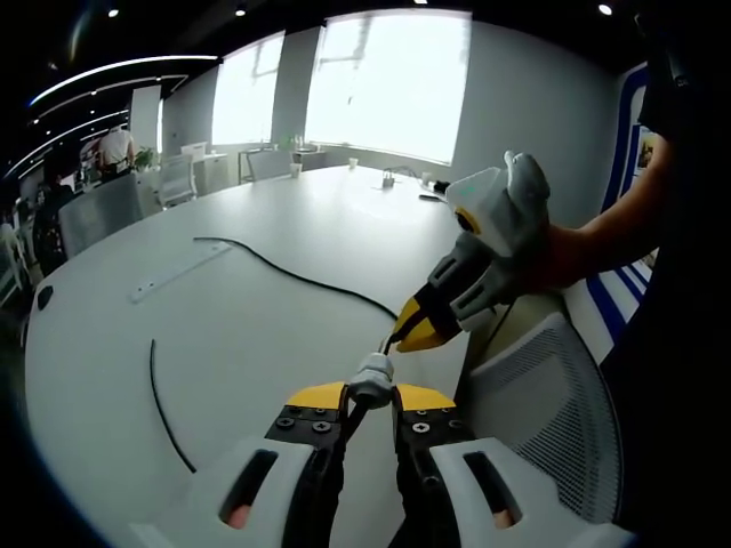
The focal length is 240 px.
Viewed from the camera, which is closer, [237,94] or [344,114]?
[344,114]

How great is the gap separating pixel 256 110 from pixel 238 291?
3.978 metres

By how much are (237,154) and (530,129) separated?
4.016 metres

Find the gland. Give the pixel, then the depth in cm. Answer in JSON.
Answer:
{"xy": [371, 378], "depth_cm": 10.9}

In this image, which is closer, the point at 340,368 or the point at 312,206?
the point at 340,368

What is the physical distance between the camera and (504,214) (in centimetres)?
14.8

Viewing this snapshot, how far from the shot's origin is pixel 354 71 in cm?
208.8

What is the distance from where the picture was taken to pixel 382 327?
0.396 metres

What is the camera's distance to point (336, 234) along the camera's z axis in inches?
26.84

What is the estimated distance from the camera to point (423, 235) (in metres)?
0.764

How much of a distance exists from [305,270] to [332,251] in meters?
0.108

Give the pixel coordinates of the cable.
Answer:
(387,347)

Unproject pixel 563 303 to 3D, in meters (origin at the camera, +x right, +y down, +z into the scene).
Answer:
(1.953, 0.259, 1.848)

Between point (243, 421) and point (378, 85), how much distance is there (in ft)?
9.775

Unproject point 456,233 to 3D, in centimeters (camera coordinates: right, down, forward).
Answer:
(32.0, -16.2, 84.3)

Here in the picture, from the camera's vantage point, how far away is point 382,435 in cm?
23.8

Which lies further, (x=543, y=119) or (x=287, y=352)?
(x=543, y=119)

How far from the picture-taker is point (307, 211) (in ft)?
2.685

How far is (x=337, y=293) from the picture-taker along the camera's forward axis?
17.81 inches
